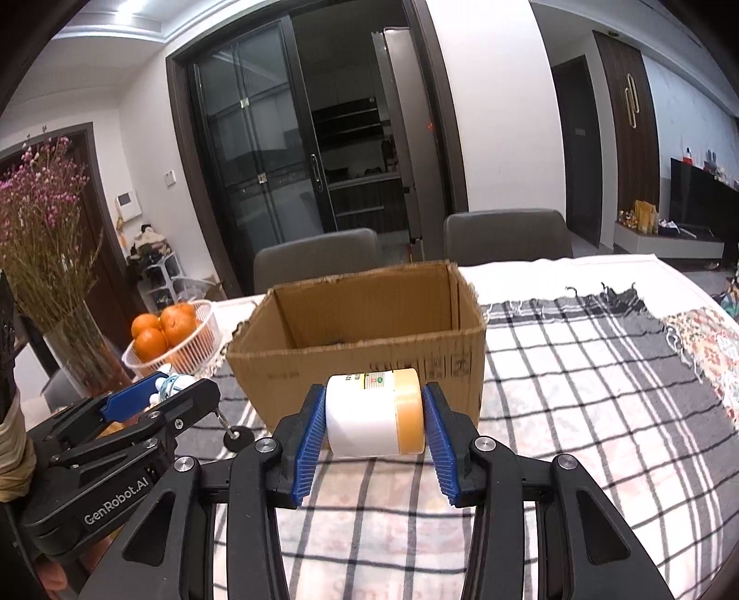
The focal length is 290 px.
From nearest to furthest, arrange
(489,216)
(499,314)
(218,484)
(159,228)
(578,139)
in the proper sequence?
(218,484) → (499,314) → (489,216) → (159,228) → (578,139)

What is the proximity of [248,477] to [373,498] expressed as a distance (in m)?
0.231

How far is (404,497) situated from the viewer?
239mm

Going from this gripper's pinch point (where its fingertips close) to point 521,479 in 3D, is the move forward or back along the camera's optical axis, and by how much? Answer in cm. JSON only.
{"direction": "back", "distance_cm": 7.0}

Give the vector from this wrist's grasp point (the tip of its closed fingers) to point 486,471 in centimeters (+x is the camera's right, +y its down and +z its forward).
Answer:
(3.1, 0.7, -6.1)

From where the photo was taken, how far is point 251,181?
1.428 m

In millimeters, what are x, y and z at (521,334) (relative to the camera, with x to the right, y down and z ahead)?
(233, 27, 407)

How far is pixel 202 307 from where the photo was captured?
0.600 metres

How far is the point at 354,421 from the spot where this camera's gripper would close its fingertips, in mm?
27

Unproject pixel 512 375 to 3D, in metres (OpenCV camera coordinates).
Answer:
(0.185, 0.077, 0.344)

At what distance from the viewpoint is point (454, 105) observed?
1043 millimetres

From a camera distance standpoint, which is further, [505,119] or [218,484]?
[505,119]

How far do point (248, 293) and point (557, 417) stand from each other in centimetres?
196.0

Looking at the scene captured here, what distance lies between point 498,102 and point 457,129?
0.275m

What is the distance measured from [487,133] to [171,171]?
1.830 m

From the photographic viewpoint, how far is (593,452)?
0.703 ft

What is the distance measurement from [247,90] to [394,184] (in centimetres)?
215.4

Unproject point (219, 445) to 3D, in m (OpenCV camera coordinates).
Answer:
(-0.214, 0.177, 0.325)

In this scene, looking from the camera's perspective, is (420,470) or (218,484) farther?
(420,470)

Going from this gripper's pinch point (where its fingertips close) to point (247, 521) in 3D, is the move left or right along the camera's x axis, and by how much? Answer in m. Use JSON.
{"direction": "left", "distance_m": 0.030}

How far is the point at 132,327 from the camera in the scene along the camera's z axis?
48.9cm

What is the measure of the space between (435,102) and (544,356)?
1.363 meters

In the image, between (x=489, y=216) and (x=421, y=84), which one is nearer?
(x=489, y=216)

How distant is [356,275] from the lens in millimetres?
339

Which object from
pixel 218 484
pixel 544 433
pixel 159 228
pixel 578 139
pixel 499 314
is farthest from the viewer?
pixel 578 139

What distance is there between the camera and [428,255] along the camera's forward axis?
1.727 m

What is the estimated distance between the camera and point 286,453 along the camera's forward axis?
74mm
